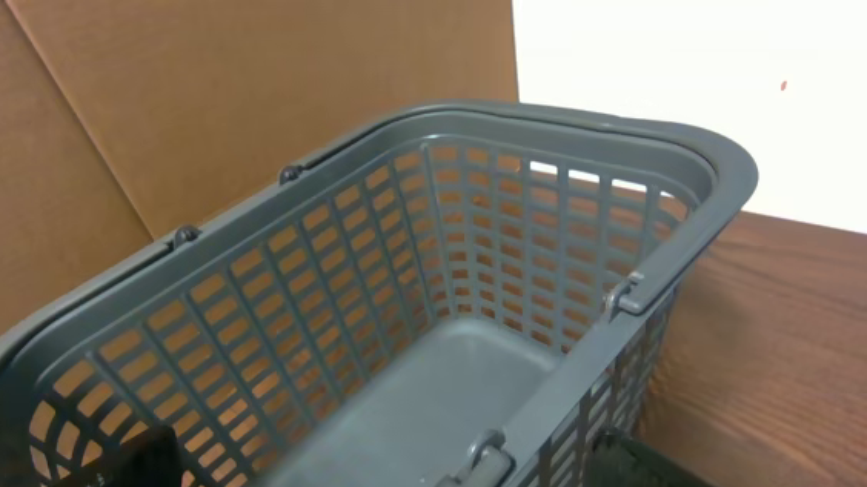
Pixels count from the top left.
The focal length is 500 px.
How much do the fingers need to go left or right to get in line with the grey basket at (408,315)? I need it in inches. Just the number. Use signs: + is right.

+1.2

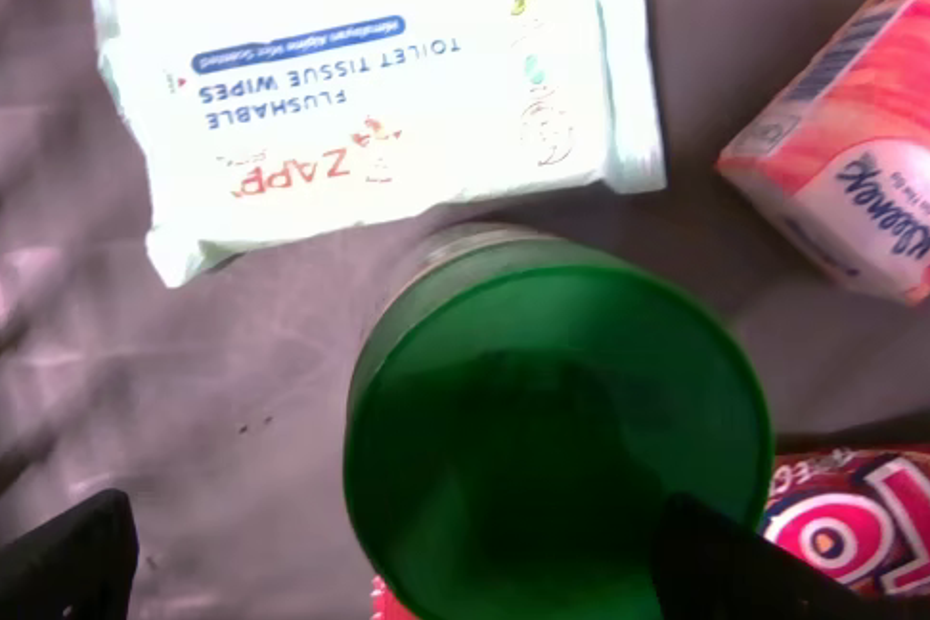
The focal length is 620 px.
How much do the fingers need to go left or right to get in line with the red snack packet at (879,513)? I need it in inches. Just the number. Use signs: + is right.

+5.0

